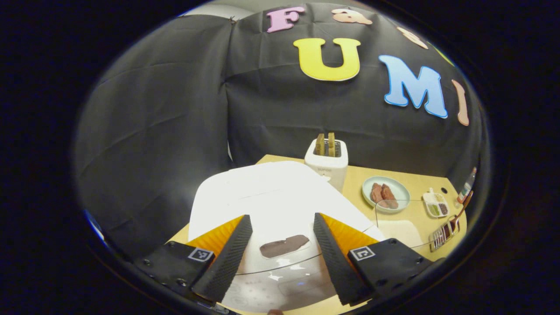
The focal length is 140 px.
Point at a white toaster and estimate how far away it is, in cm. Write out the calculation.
Pixel: (329, 165)
Edge pixels: (304, 159), (347, 168)
Size in pixels = √((347 - 304)² + (168 - 159)²) = 44 px
True size ≈ 13.0 cm
Distance = focal length × true size / size in pixels = 140 × 13.0 / 44 = 41.4 cm
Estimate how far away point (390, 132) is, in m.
0.492
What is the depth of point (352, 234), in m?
0.096
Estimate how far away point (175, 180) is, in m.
0.624
